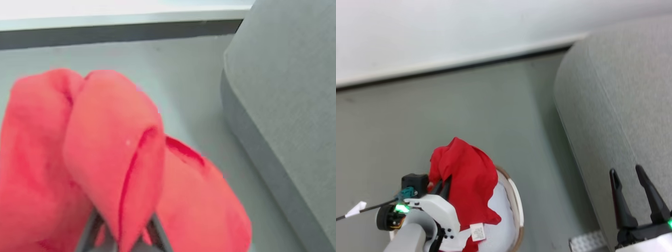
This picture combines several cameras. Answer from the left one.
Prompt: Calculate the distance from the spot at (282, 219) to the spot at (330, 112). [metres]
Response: 0.220 metres

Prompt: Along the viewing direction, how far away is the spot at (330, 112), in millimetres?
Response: 411 millimetres

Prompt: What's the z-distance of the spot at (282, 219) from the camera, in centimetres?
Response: 55.5 centimetres

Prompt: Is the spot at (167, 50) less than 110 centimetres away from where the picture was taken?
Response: Yep

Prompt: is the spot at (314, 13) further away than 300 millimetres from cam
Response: Yep

